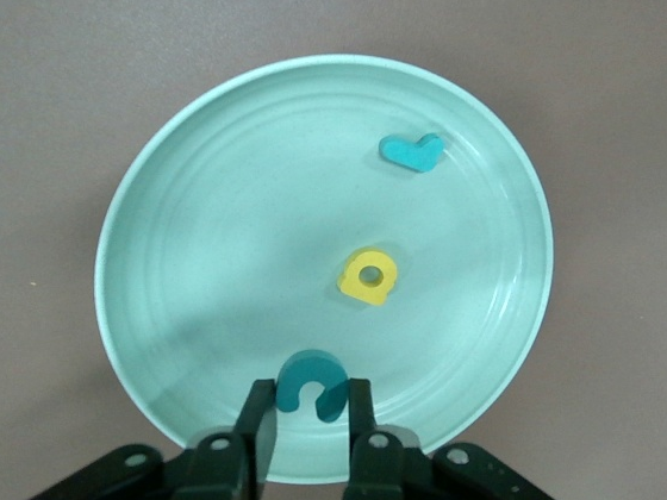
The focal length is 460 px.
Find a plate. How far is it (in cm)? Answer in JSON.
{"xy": [238, 213], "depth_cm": 20.3}
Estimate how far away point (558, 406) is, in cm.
27.4
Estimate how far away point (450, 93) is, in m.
0.18
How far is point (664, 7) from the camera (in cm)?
21.7
